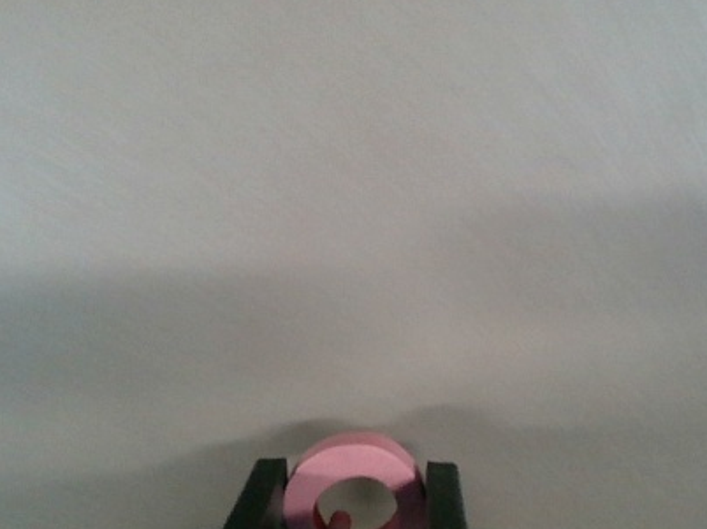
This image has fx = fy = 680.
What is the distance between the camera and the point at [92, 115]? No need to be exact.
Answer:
~18 cm
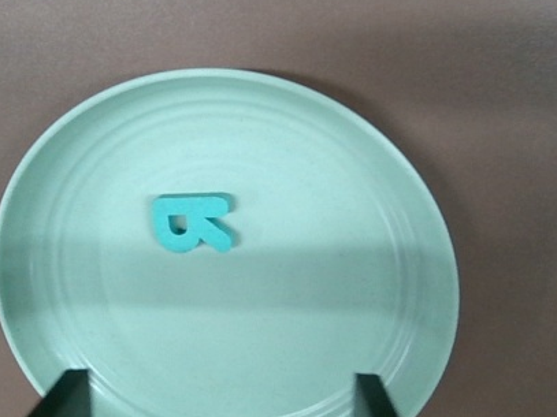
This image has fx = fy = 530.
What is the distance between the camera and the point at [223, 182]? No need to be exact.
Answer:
~23 cm
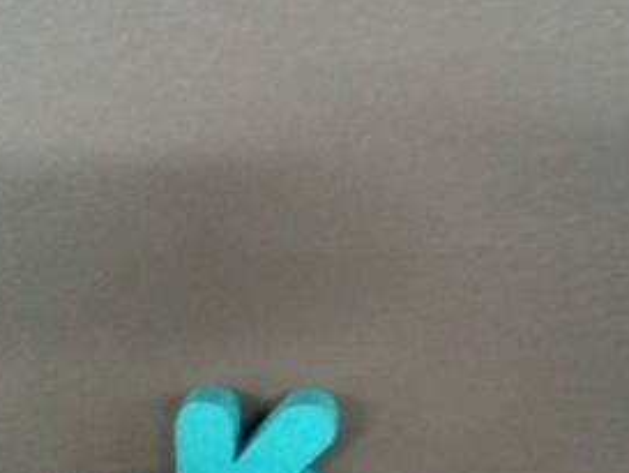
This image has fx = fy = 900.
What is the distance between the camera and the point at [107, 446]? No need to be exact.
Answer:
~15 cm
